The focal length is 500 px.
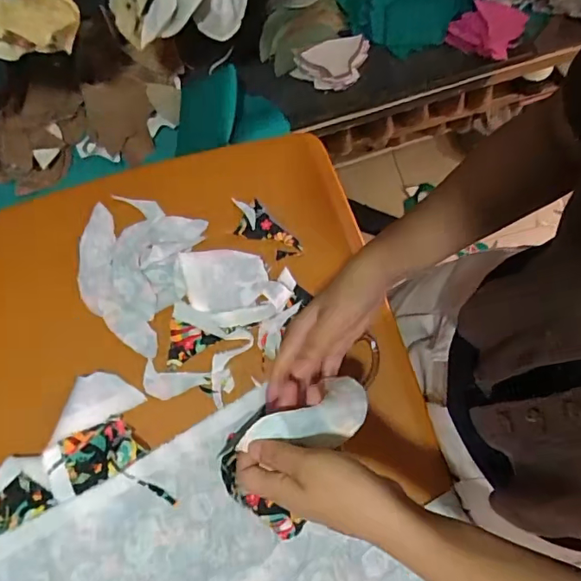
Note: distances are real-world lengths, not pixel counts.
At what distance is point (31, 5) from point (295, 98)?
36.0cm

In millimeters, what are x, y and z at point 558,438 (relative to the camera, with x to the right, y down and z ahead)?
(143, 79, 260)

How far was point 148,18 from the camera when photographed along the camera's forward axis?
0.531 metres

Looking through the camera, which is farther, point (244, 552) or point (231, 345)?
point (231, 345)

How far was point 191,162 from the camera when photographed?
0.631 m

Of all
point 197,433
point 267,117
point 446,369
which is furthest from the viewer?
point 267,117

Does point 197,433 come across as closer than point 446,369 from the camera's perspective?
No

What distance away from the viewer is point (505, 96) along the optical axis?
0.983 m

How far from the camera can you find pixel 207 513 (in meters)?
0.509

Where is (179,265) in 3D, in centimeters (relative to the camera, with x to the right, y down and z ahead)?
(-12.4, -2.7, 57.0)

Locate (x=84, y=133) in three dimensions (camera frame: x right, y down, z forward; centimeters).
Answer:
(-29.3, -22.1, 73.7)

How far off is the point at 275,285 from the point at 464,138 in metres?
0.898

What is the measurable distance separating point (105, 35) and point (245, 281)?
424 millimetres

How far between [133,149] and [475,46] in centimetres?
51.5

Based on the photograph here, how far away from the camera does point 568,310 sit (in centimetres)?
25.9

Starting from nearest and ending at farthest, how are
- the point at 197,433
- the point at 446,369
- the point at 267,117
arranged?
the point at 446,369 → the point at 197,433 → the point at 267,117

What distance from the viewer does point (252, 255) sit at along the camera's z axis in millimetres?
579

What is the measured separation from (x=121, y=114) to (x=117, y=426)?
450 mm

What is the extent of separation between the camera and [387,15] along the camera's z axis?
74.3 centimetres

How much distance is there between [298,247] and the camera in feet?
1.930

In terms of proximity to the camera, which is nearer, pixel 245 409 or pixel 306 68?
pixel 245 409

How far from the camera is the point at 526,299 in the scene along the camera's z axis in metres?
0.309

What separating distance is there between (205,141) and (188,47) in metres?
0.131
